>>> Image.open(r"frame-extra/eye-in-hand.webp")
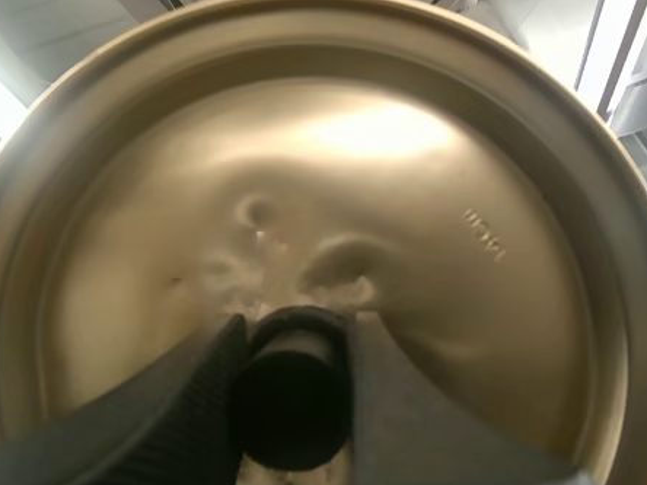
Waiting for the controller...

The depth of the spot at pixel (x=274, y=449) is 0.12m.
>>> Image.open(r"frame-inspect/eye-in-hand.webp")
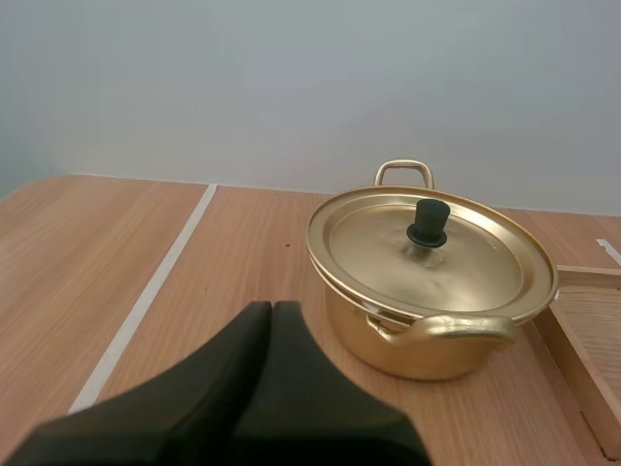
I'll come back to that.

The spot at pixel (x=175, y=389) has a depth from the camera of 0.07m.
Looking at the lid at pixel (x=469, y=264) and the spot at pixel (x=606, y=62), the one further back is the spot at pixel (x=606, y=62).
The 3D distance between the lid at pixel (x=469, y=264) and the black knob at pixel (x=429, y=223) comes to 0.04m.
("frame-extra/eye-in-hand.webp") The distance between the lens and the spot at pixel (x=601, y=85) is 2.11m.
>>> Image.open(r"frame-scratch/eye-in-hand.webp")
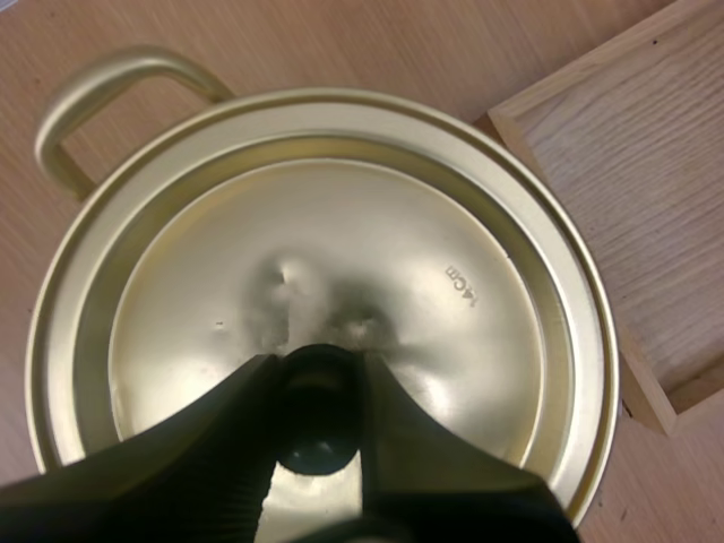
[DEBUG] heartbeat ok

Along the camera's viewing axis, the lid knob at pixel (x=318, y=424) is 0.11m out.
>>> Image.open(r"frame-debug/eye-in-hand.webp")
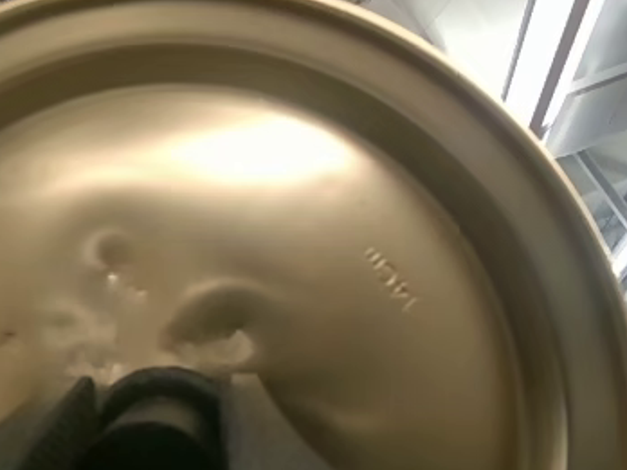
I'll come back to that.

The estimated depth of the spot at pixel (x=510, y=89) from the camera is 2.30m.
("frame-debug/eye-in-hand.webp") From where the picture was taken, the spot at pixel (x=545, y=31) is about 2.06m away.
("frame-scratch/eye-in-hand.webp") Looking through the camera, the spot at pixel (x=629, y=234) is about 0.20m away.
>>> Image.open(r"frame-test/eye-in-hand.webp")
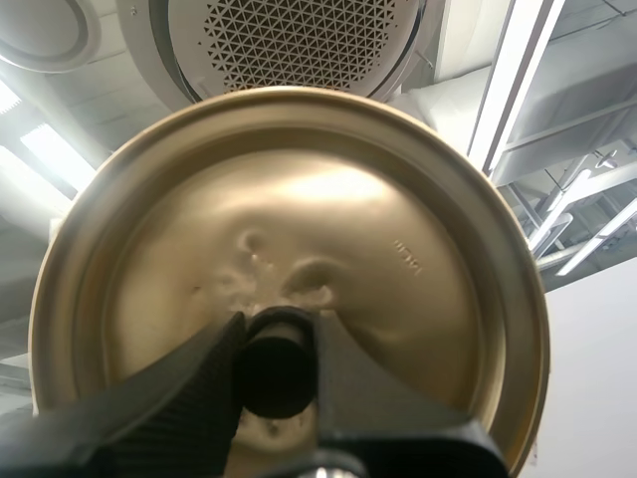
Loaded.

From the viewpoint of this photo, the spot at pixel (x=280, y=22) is 0.38m away.
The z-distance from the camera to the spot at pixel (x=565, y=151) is 2.69m.
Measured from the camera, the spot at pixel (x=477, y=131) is 2.09m away.
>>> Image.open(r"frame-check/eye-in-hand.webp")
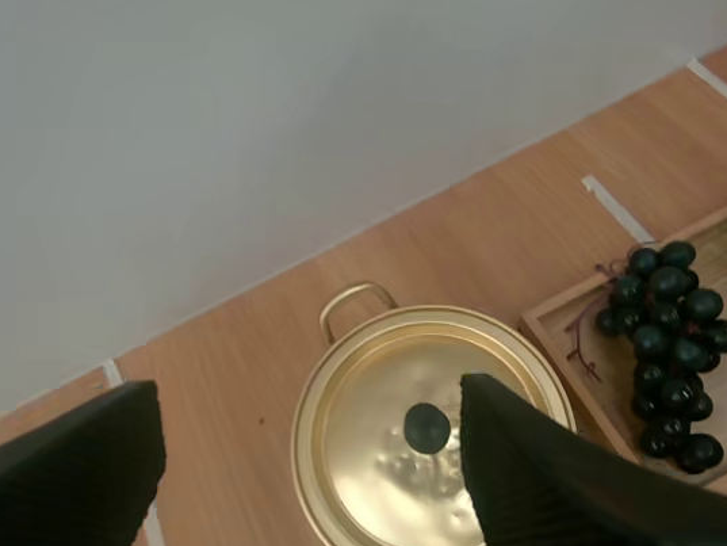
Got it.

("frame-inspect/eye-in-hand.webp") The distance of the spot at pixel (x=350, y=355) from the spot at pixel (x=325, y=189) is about 0.26m.
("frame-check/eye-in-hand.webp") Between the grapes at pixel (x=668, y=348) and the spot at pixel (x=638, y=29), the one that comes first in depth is the grapes at pixel (x=668, y=348).
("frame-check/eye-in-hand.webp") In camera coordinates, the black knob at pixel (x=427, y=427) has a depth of 0.30m.
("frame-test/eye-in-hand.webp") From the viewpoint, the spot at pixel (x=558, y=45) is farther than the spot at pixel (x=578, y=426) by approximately 1.65m.
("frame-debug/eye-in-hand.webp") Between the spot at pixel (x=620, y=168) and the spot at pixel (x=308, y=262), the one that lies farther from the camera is the spot at pixel (x=620, y=168).
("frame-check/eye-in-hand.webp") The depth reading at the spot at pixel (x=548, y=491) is 0.07m.
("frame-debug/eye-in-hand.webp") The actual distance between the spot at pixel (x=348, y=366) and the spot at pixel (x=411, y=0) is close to 2.54m.
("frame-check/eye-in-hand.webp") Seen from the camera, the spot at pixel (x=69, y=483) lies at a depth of 0.08m.
